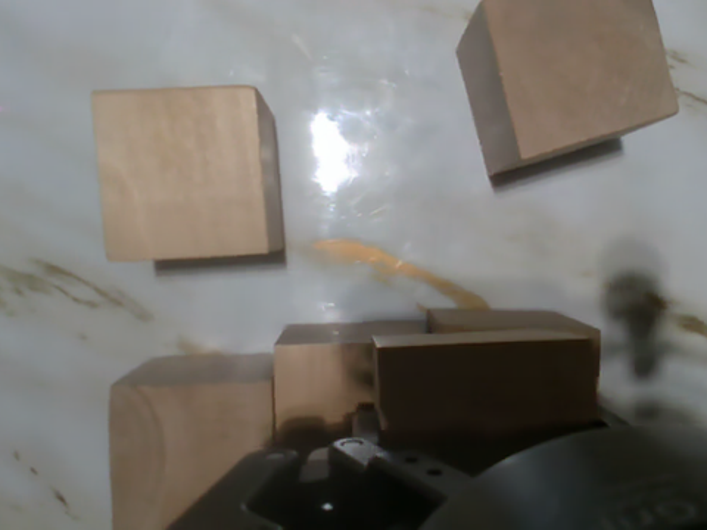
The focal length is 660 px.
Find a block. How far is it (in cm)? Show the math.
Position in the image: (186, 139)
Opposite edges: (182, 89), (193, 258)
Size in pixels = sqrt((193 - 182)**2 + (258 - 89)**2) = 169 px
Physical size ~ 6.0 cm
Depth = focal length * physical size / size in pixels = 660 * 6.0 / 169 = 23.4 cm
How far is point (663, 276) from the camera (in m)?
0.301
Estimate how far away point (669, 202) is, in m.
0.300
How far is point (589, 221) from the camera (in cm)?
29.9
